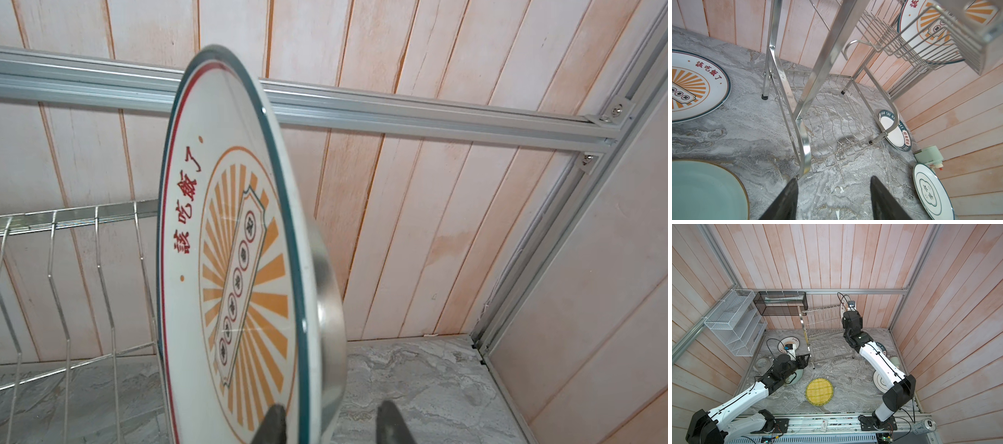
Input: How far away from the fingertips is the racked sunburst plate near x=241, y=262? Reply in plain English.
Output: 3.3 inches in a straight line.
